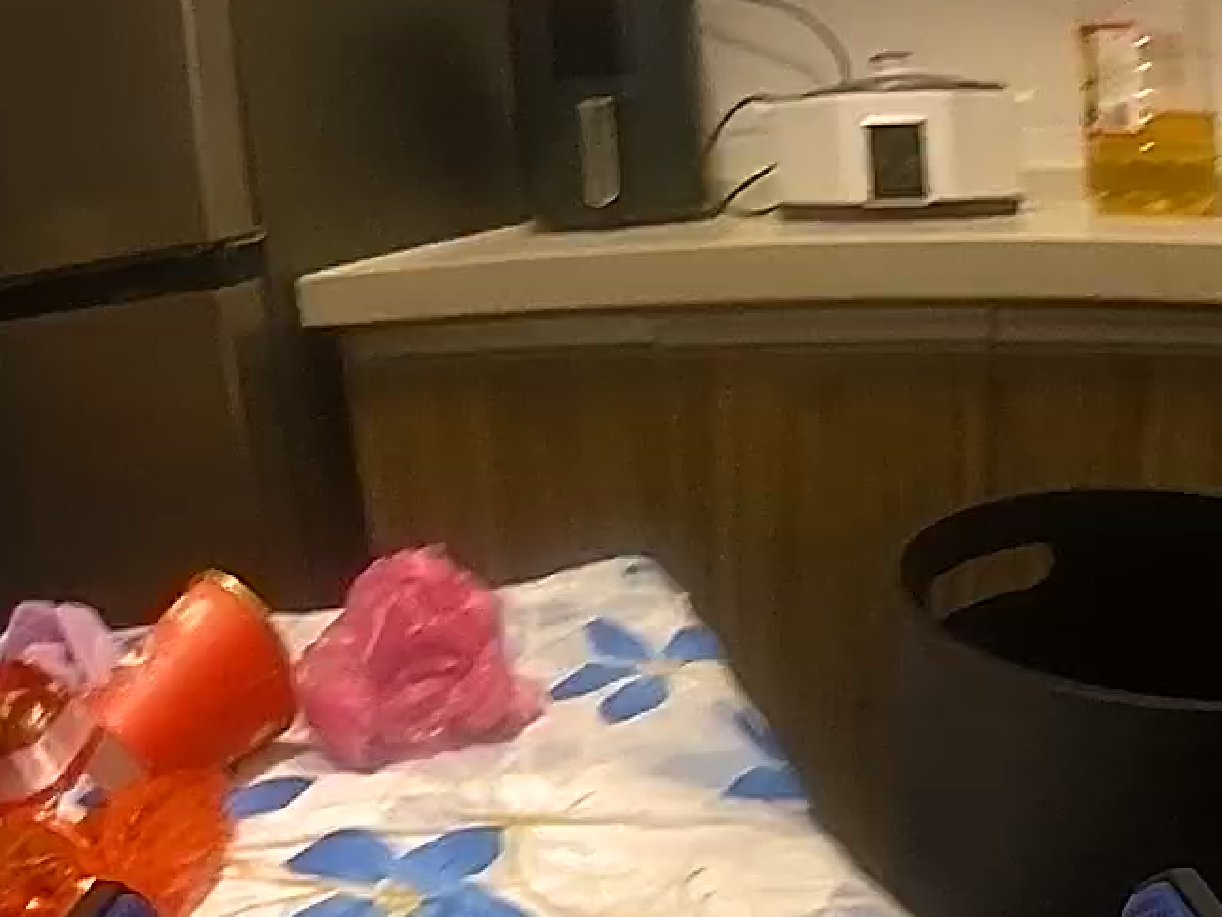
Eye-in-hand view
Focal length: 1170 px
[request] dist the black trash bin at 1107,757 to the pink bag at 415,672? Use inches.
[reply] 11.2in.
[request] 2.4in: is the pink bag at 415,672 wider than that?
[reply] Yes.
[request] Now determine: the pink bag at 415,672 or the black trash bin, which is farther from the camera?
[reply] The pink bag.
